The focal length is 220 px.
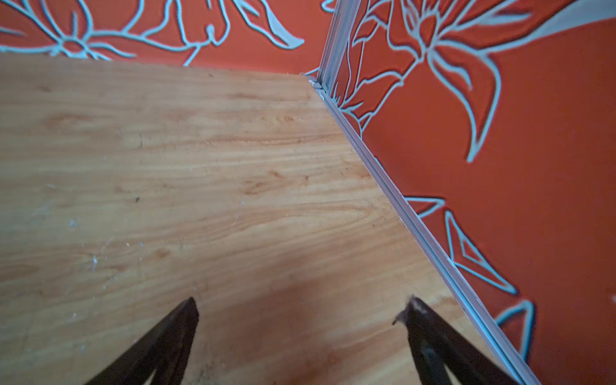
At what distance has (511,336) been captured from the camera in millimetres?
256

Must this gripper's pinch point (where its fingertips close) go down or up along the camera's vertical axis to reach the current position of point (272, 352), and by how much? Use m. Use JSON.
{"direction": "down", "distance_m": 0.065}

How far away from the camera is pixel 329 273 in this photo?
207mm

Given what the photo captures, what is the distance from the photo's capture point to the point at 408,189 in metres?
0.36

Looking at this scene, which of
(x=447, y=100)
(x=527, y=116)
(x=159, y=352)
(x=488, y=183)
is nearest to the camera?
(x=159, y=352)

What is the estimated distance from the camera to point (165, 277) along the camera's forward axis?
0.17m

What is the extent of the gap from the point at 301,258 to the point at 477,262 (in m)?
0.24

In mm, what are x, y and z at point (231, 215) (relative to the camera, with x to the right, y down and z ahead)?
(-72, 28, 222)

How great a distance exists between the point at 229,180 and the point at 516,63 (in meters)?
0.33

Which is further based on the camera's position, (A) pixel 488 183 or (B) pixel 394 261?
(A) pixel 488 183

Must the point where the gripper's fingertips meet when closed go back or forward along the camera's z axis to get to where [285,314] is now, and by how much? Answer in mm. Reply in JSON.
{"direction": "forward", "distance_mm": 83}

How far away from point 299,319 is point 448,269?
0.796 ft

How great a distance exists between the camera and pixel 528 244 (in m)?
0.23

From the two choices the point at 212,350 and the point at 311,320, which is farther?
the point at 311,320

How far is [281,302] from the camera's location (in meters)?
0.18

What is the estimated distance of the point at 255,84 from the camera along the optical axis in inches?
15.78

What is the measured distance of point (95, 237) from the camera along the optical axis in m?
0.18

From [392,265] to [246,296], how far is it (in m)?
0.15

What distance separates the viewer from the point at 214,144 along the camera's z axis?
280 millimetres

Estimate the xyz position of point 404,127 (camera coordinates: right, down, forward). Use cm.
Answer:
(17.1, -9.2, 35.7)

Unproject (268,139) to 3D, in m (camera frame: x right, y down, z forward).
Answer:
(-0.047, -0.063, 0.311)

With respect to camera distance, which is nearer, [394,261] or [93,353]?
[93,353]

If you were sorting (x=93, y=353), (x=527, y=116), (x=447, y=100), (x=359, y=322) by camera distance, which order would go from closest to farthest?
(x=93, y=353) < (x=359, y=322) < (x=527, y=116) < (x=447, y=100)

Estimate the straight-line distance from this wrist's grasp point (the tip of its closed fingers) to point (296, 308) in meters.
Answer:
0.10

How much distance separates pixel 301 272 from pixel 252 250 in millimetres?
50

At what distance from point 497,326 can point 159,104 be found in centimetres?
52.1

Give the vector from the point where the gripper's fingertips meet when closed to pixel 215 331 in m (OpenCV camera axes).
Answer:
(-0.062, 0.050, 0.065)
